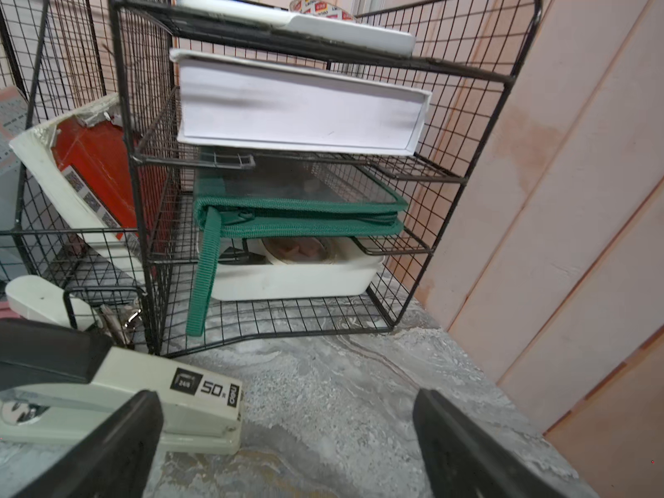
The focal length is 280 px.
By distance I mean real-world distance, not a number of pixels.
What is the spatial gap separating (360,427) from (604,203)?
25.5 cm

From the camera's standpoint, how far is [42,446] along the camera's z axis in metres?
0.14

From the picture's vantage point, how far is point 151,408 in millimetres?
76

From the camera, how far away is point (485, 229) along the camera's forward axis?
0.34 meters

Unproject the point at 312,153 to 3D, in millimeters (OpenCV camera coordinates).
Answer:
(-15, -62, 193)

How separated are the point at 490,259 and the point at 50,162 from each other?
416 millimetres

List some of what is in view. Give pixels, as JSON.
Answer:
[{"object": "stapler", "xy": [122, 401]}, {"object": "black wire racks", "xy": [295, 173]}]

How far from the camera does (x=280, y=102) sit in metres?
0.17

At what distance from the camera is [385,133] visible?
0.690 ft

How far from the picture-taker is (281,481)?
16.7cm

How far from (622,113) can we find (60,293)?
17.51 inches

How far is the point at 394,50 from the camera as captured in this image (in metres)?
0.21

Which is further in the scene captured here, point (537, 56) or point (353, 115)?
point (537, 56)

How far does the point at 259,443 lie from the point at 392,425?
98 millimetres

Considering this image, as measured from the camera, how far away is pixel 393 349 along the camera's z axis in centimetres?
27.4

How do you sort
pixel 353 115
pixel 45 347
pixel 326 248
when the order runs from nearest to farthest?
1. pixel 45 347
2. pixel 353 115
3. pixel 326 248

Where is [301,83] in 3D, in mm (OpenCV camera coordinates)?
(-20, -97, 172)

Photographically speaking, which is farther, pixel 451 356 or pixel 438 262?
pixel 438 262
